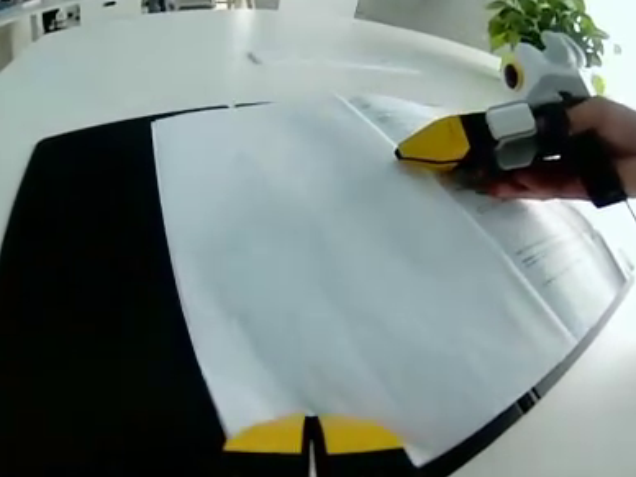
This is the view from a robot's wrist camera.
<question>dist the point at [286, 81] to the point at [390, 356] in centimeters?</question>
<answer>33.8</answer>
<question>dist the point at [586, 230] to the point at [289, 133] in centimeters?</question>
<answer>28.3</answer>
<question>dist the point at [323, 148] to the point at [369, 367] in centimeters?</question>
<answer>17.3</answer>
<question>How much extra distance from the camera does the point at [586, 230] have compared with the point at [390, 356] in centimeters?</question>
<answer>10.9</answer>
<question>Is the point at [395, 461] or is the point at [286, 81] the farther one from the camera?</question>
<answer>point at [286, 81]</answer>
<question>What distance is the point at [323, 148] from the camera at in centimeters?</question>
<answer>25.8</answer>
